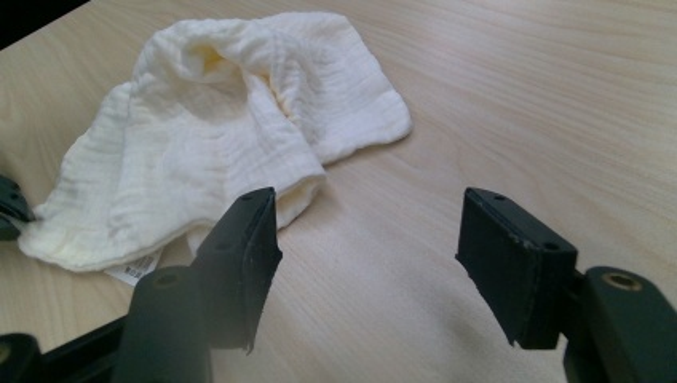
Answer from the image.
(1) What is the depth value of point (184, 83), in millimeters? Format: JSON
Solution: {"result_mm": 208}
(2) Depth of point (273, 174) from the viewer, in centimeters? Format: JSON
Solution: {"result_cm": 17.3}
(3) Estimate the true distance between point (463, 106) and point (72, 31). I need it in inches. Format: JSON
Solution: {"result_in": 17.0}
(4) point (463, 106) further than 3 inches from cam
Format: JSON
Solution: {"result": true}
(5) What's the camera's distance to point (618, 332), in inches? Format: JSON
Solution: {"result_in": 2.1}
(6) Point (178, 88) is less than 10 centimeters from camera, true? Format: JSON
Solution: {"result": false}
